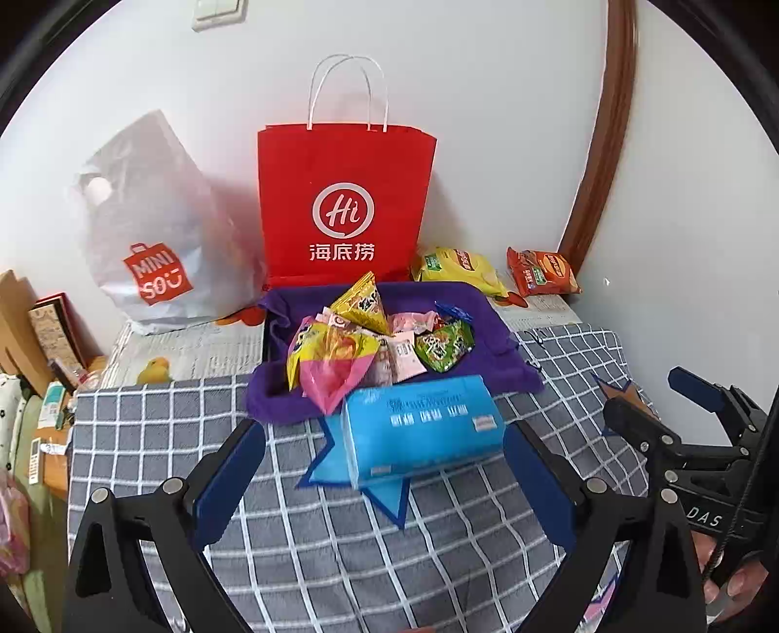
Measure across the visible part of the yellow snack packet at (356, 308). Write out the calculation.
True span ~ 5.9 cm
Edge pixels: (337, 314), (381, 302)
Apparent span = sqrt((381 - 337)**2 + (314 - 302)**2) = 46 px
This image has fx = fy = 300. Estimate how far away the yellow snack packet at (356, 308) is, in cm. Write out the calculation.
Distance from the camera = focal length * true span / apparent span = 300 * 5.9 / 46 = 38.5 cm
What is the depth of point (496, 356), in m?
0.41
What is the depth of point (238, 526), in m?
0.22
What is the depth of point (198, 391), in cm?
30.9
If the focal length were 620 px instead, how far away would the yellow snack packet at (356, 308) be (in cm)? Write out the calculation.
Distance from the camera = focal length * true span / apparent span = 620 * 5.9 / 46 = 79.5 cm
